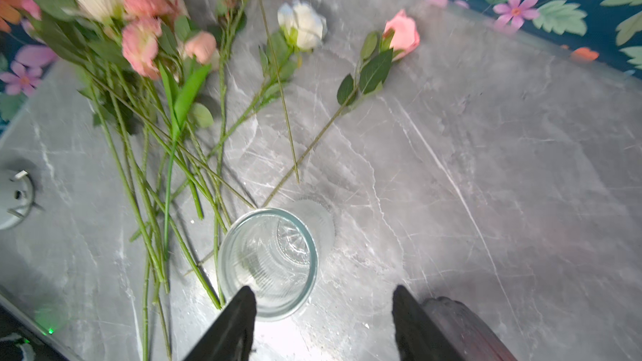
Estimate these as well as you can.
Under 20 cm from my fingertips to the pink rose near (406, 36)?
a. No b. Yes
a. No
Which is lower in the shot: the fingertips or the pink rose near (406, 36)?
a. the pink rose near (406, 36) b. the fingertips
b. the fingertips
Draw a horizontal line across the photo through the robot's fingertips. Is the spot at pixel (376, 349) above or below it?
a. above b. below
b. below
